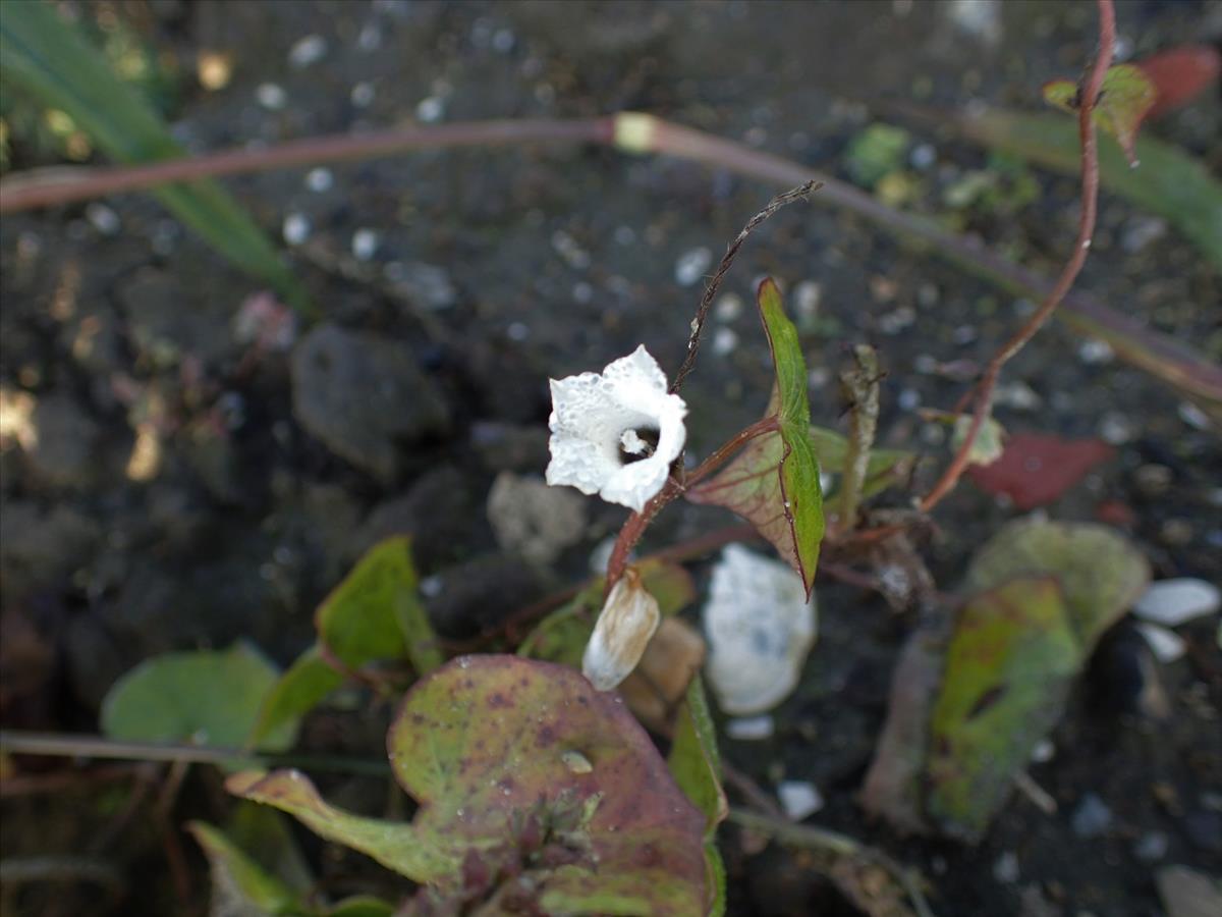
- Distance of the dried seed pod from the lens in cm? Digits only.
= 16.2
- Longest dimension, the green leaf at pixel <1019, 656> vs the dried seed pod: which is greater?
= green leaf
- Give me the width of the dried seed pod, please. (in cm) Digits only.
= 0.7
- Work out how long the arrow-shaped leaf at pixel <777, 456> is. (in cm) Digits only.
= 3.3
